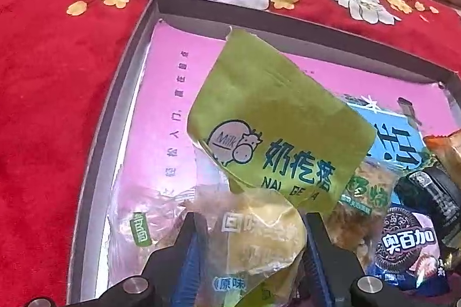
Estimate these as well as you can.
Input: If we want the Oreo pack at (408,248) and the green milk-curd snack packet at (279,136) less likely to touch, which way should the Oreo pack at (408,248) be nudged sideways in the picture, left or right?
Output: Right
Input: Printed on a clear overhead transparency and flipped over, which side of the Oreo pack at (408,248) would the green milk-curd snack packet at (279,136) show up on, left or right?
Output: Right
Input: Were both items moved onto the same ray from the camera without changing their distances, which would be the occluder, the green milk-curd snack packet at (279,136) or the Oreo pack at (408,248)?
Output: The green milk-curd snack packet
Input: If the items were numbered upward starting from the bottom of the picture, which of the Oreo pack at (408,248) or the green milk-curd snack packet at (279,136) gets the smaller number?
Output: The Oreo pack
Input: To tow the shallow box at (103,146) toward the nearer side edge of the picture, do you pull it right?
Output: No
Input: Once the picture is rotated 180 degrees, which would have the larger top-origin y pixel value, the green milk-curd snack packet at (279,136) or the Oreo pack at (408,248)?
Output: The green milk-curd snack packet
